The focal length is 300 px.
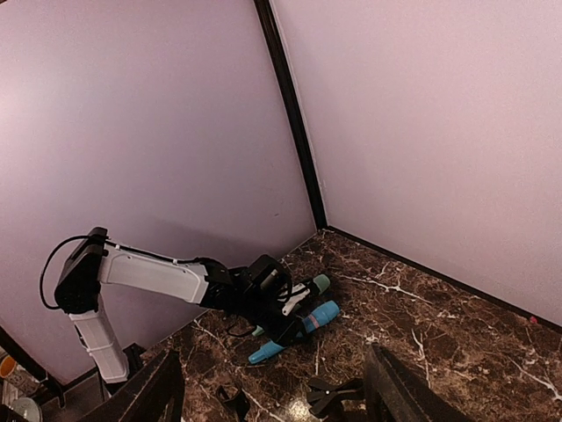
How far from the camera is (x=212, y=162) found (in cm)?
77.2

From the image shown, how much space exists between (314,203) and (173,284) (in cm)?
64.0

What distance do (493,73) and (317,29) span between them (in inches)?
16.64

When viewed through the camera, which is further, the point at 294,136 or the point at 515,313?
the point at 294,136

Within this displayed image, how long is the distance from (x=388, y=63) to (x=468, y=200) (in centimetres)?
32.8

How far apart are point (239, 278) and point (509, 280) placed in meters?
0.595

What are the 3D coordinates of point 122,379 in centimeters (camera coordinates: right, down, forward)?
(-29.9, 33.3, 48.6)

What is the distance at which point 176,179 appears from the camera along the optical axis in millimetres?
726

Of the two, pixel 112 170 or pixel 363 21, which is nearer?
pixel 363 21

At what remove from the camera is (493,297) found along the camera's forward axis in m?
0.564

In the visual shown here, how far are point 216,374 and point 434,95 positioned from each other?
2.475 feet

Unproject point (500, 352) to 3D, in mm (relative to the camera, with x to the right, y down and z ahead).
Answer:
(467, 287, 447)

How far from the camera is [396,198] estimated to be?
0.717 m

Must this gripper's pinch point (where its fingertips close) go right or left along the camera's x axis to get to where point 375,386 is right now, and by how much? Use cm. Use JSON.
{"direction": "right", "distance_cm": 3.3}

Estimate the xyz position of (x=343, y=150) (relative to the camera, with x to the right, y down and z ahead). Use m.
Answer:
(0.193, -0.166, 0.793)

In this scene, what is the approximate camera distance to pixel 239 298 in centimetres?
51.0

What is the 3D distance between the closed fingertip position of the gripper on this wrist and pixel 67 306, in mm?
447

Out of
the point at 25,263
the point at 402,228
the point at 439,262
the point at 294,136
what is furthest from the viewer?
the point at 294,136

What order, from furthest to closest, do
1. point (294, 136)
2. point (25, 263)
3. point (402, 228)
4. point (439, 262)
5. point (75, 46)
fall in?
point (294, 136)
point (402, 228)
point (439, 262)
point (25, 263)
point (75, 46)

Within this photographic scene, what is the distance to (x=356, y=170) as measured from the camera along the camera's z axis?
79.5cm

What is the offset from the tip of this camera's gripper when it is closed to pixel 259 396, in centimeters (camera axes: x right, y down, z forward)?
(-2.8, 33.2, 45.3)

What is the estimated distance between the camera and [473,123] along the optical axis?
17.91 inches

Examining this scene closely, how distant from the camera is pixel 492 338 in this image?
48.1cm

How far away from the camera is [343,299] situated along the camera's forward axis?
2.357 feet

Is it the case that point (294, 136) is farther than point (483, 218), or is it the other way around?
point (294, 136)

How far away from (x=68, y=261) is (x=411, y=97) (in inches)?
27.92

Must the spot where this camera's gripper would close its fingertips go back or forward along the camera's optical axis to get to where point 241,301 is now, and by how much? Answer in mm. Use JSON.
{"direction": "forward", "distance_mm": 421}
